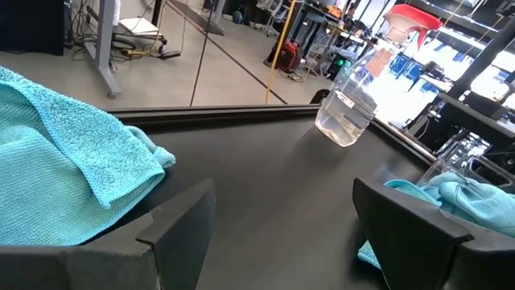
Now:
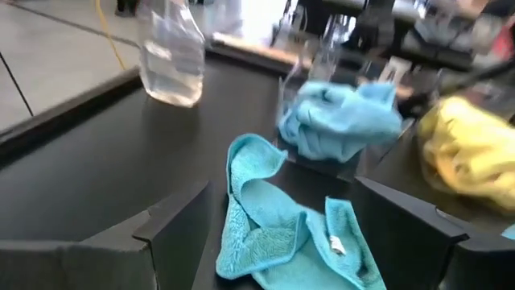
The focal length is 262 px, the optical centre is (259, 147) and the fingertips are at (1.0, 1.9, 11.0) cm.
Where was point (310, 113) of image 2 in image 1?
[456, 191]
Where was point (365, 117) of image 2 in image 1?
[512, 214]
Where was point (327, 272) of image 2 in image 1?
out of view
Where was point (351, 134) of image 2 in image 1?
[491, 222]
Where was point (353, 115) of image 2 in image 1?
[501, 208]
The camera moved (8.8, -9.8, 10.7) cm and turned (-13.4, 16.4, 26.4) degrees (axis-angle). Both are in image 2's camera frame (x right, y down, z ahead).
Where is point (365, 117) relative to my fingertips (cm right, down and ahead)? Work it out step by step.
Match in image 1: (512, 214)
Lens distortion: small
Corrected for the turn = (512, 214) rotated by (13.4, -16.4, -26.4) degrees = (390, 64)
Shift in y = 64 - 117 = -53 px
Pixels from centre = 64 - 147 = -83 px
Depth = (focal length · move down - pixels from centre · move ahead) / shift = (262 · (-9.8) - (-83) · 10.7) / (-53) = (-2567.6 - (-888.1)) / (-53) = -1679.5 / (-53) = 31.7 cm
Right of the camera = (x - centre x) · depth / focal length = (365 - 259) · 31.7 / 262 = 12.8 cm
Down from the camera = (y - centre y) · depth / focal length = (117 - 147) · 31.7 / 262 = -3.6 cm
From the fingertips = (right, down, depth) - fingertips = (12.8, -3.6, 31.7) - (1.0, 1.9, 11.0) = (11.8, -5.5, 20.7) cm
Would the fingertips close on that exact spot? no
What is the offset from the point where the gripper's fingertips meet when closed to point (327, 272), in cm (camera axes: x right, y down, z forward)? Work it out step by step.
Match in image 1: out of view, so can't triangulate
Estimated depth ≈ 23.6 cm
Right of the camera ≈ 6.2 cm
Down from the camera ≈ 11.4 cm
From the fingertips = (right, down, depth) - fingertips = (6.2, 11.4, 23.6) - (1.0, 1.9, 11.0) = (5.2, 9.5, 12.6) cm
Would the fingertips close on that exact spot? no
